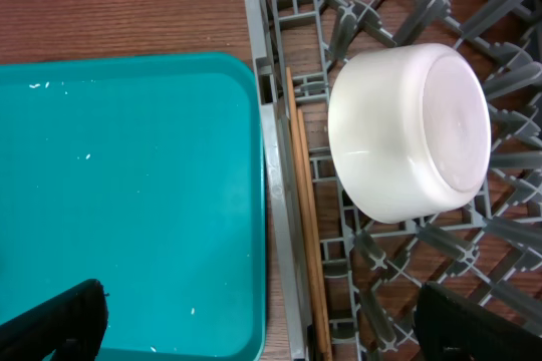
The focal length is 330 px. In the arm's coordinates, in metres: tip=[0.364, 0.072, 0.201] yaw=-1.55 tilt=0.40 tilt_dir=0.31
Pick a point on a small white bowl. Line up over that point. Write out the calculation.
Small white bowl: at (409, 124)
Spot straight below the gripper: (281, 228)
Offset right in the picture ≈ 0.066 m
Offset up in the picture ≈ 0.061 m
Picture right, in the arm's axes = (cos(yaw), sin(yaw)) = (cos(-1.55), sin(-1.55)) = (0.021, -1.000)
Picture up, in the arm's axes = (-sin(yaw), cos(yaw)) = (1.000, 0.021)
Move = offset right · picture right + offset up · picture up = 0.066 · (0.021, -1.000) + 0.061 · (1.000, 0.021) = (0.062, -0.065) m
New position = tip + move = (0.364, 0.072) + (0.062, -0.065) = (0.426, 0.007) m
Distance to move = √(0.062² + (-0.065)²) = 0.090 m
Lined up before moving (within 0.02 m)? 0.090 ≥ 0.02, so no
